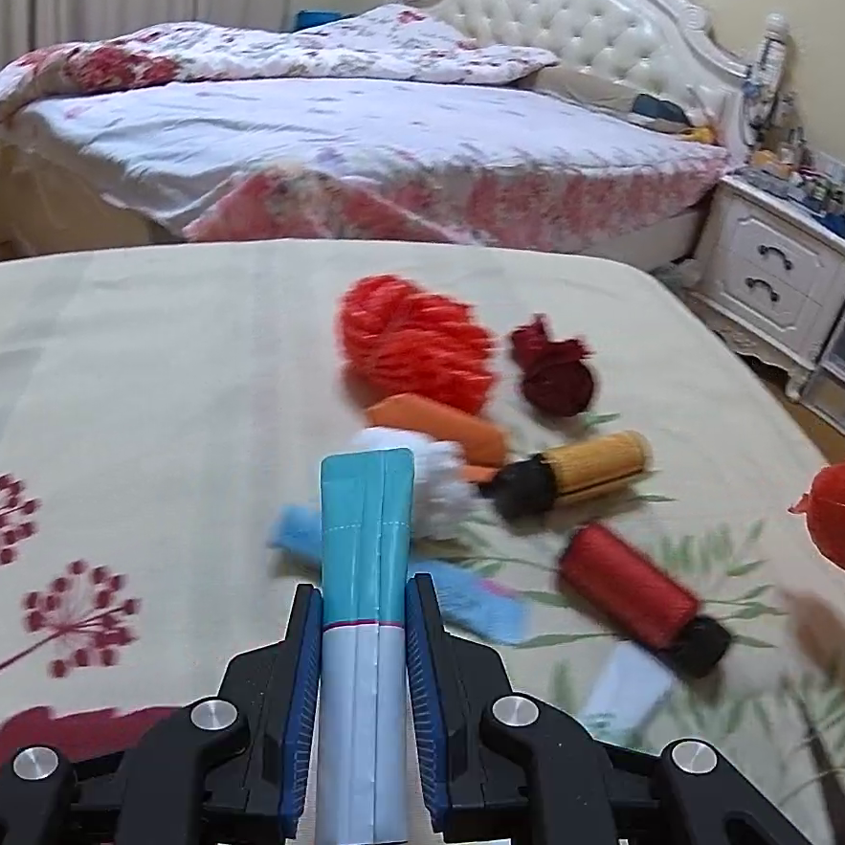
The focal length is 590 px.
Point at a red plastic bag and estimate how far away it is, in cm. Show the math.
Pixel: (410, 338)
Endpoints: (340, 314), (495, 377)
Size in the image = √((495 - 340)² + (377 - 314)²) = 167 px
True size ≈ 7.2 cm
Distance from the camera = focal length · true size / size in the image = 590 · 7.2 / 167 = 25.4 cm
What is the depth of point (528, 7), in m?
1.812
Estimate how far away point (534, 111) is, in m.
1.220
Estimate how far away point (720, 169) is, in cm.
138.6
